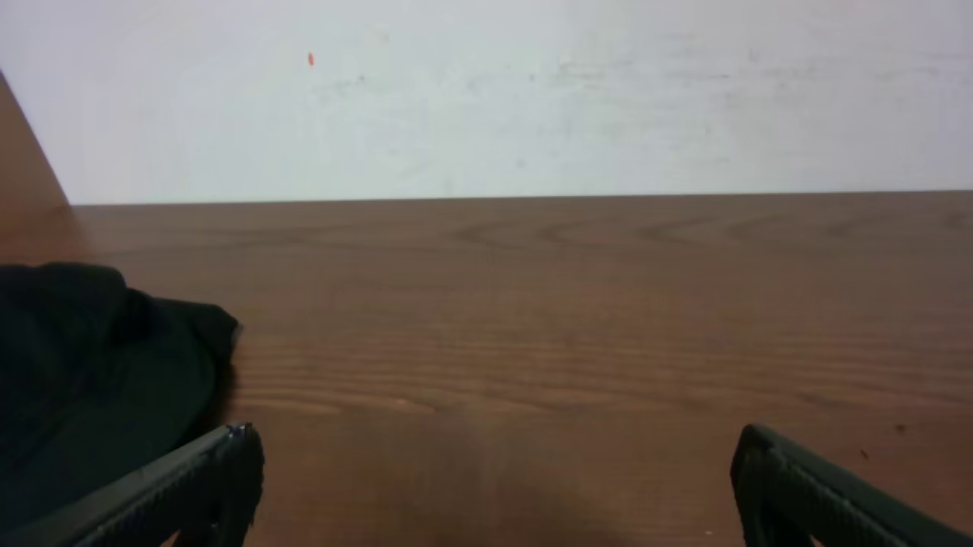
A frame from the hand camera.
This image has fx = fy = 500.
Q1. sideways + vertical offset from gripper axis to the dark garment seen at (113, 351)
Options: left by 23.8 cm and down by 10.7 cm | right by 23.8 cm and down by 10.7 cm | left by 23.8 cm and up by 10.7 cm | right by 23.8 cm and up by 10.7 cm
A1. left by 23.8 cm and down by 10.7 cm

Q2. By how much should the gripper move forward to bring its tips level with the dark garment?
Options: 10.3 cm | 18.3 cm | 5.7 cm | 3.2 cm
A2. 18.3 cm

